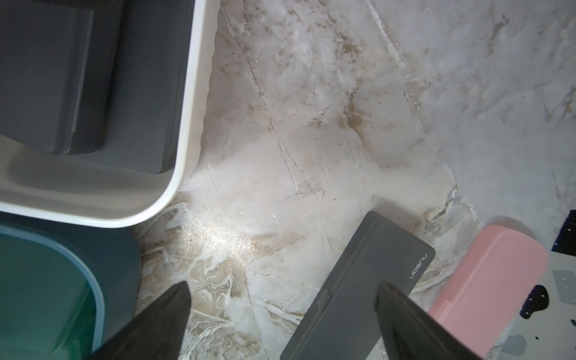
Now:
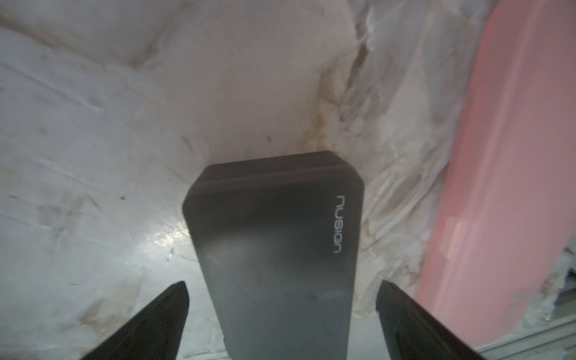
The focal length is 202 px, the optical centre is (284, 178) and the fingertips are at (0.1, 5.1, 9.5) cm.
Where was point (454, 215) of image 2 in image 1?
[448, 300]
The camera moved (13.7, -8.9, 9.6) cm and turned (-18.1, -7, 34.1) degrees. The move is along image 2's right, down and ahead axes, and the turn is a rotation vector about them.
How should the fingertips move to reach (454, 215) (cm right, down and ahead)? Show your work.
Match in image 1: (448, 300)
Lens distortion: small, but non-square pixels can throw off triangulation
Estimated depth ≈ 10.7 cm
Right of the camera ≈ 9.1 cm
Down from the camera ≈ 1.8 cm
From the fingertips = (right, down, depth) − fingertips = (9.1, 1.8, 10.7) − (0.1, 5.1, 9.5) = (9.0, -3.3, 1.2) cm
Would closing now pinch that exact spot? no
